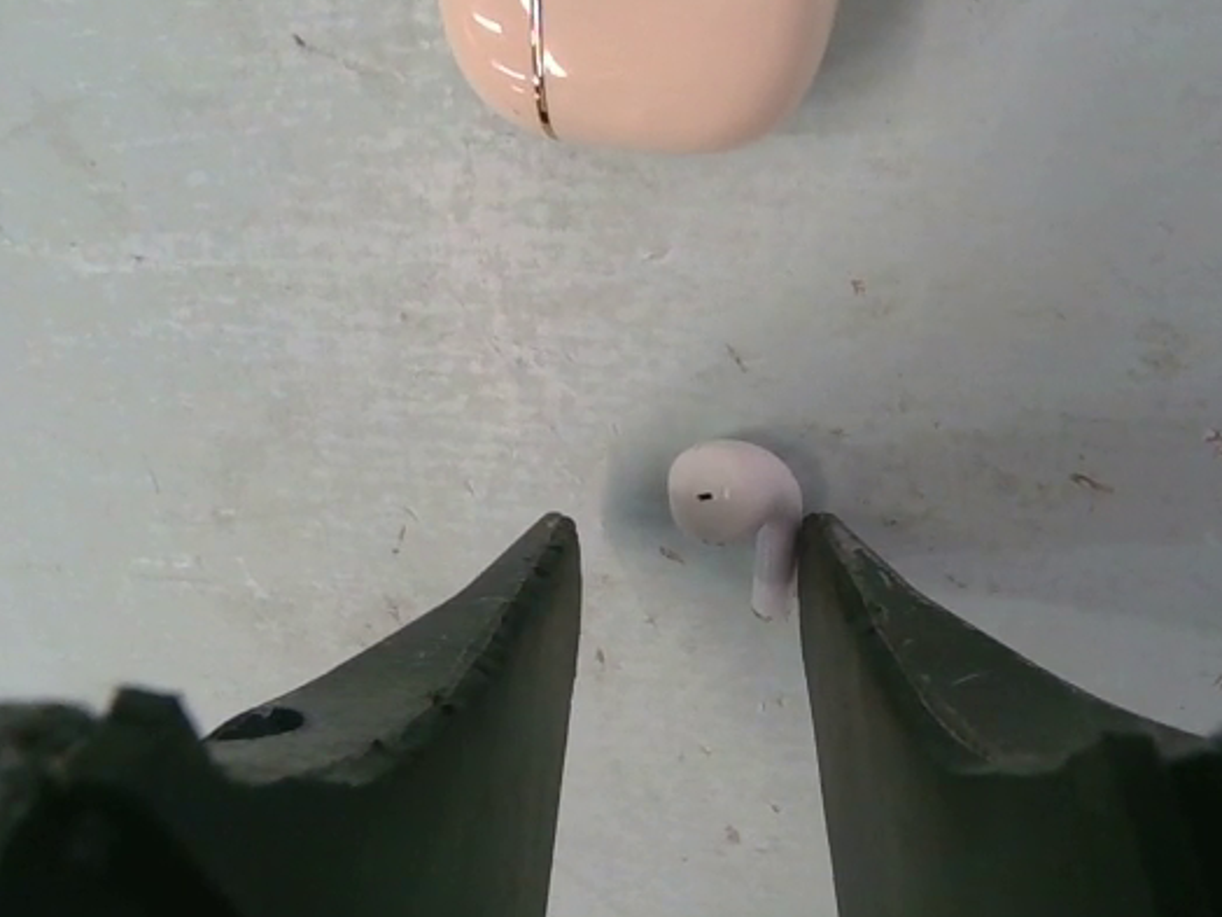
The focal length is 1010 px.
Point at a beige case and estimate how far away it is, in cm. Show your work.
Pixel: (656, 59)
Edges: (439, 1), (836, 1)
Apparent size = 836 - 439 = 397 px
Actual size ≈ 4.3 cm
Distance from the camera = focal length * actual size / apparent size = 1010 * 4.3 / 397 = 10.9 cm
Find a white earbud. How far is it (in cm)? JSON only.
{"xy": [733, 481], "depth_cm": 14.9}
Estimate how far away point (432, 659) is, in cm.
9.1
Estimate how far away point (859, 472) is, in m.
0.145
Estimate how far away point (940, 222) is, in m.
0.127
